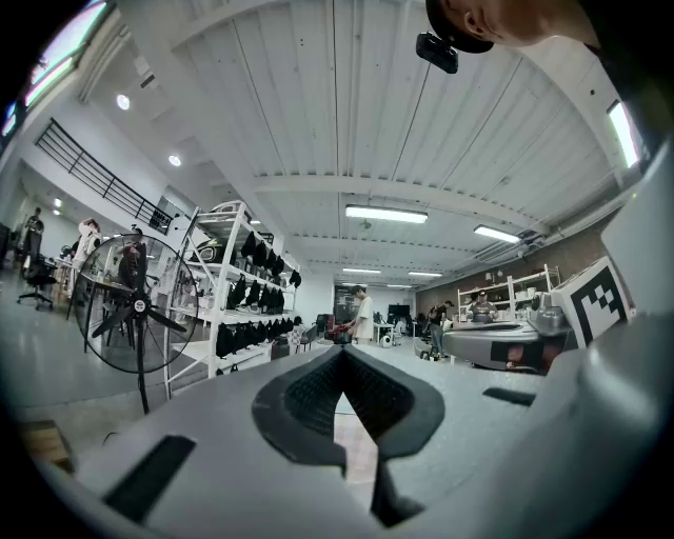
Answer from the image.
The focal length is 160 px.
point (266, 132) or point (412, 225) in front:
point (266, 132)
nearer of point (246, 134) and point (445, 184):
point (246, 134)
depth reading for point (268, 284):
186 centimeters
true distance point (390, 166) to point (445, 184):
91 centimeters
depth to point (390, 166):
182 centimeters
